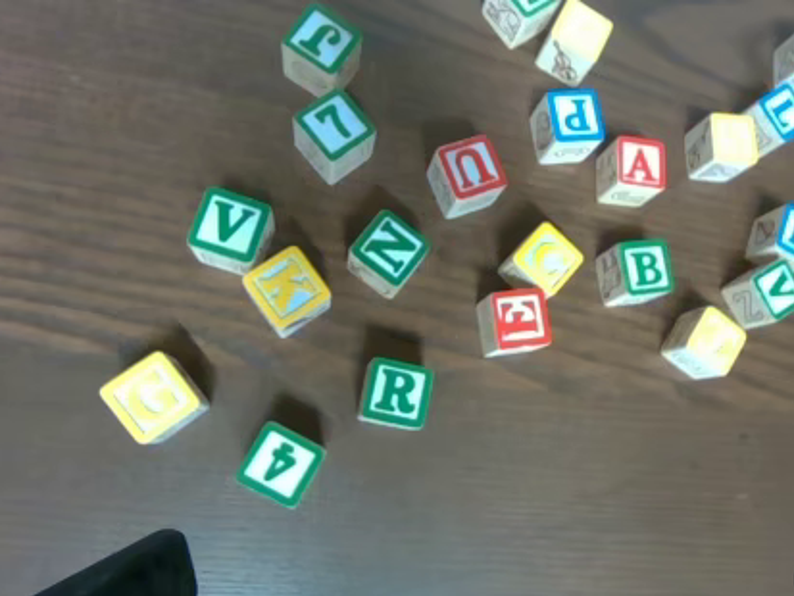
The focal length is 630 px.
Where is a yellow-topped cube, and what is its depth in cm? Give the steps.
Location: (545, 262)
Edge pixels: (524, 285), (566, 238)
Apparent span = √((566 − 524)² + (285 − 238)²) = 63 px
Actual span ≈ 3.5 cm
Distance from the camera = focal length × actual span ÷ apparent span = 630 × 3.5 ÷ 63 = 35.0 cm
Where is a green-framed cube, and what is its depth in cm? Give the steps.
Location: (231, 227)
Edge pixels: (195, 220), (268, 244)
Apparent span = √((268 − 195)² + (244 − 220)²) = 77 px
Actual span ≈ 3.4 cm
Distance from the camera = focal length × actual span ÷ apparent span = 630 × 3.4 ÷ 77 = 27.8 cm
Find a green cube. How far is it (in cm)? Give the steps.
Location: (398, 385)
Edge pixels: (363, 387), (429, 401)
Apparent span = √((429 − 363)² + (401 − 387)²) = 67 px
Actual span ≈ 3.2 cm
Distance from the camera = focal length × actual span ÷ apparent span = 630 × 3.2 ÷ 67 = 30.1 cm
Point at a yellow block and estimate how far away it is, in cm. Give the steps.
Location: (154, 400)
Edge pixels: (120, 422), (183, 375)
Apparent span = √((183 − 120)² + (422 − 375)²) = 79 px
Actual span ≈ 3.2 cm
Distance from the camera = focal length × actual span ÷ apparent span = 630 × 3.2 ÷ 79 = 25.5 cm
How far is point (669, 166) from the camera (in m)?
0.392
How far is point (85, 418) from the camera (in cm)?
28.8
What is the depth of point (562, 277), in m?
0.329
